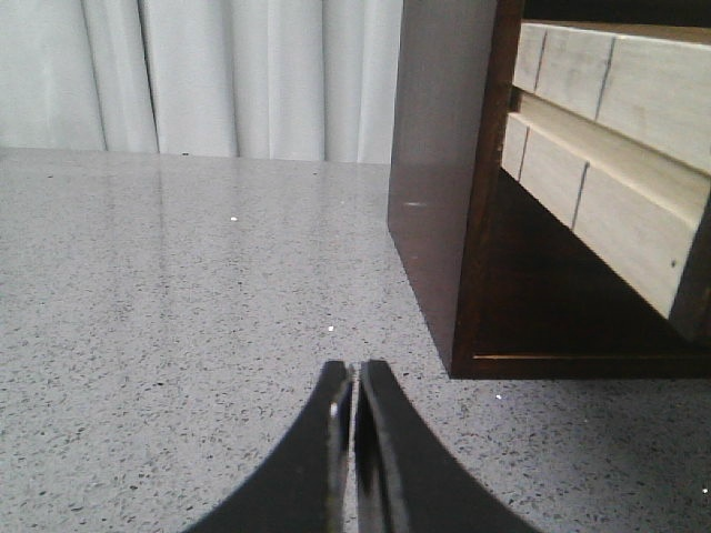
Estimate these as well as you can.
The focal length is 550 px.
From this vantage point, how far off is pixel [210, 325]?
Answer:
~331 mm
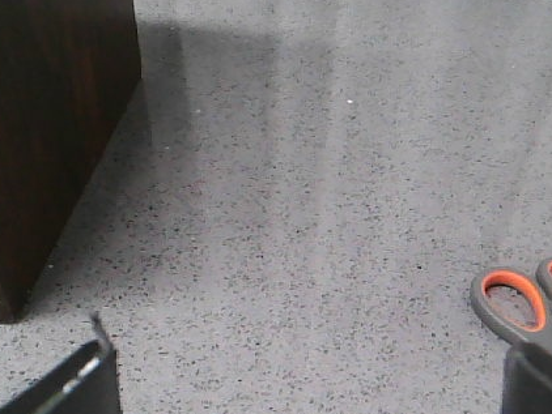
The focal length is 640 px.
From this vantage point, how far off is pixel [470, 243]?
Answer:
~390 mm
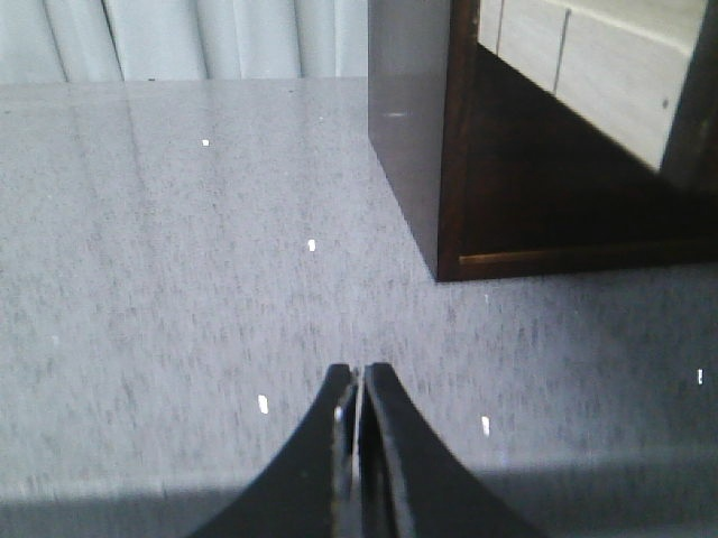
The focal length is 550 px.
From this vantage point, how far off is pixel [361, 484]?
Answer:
~102 mm
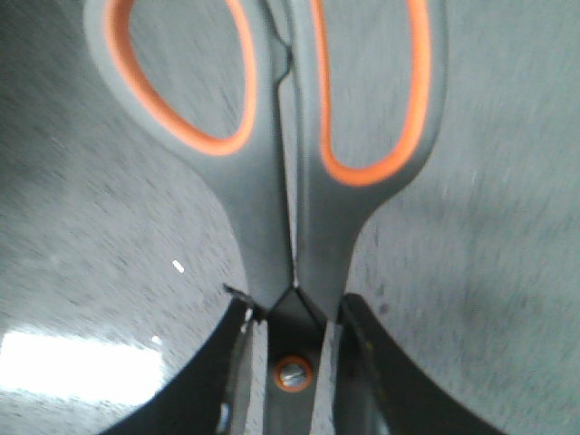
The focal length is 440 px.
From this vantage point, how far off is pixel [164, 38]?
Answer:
~331 mm
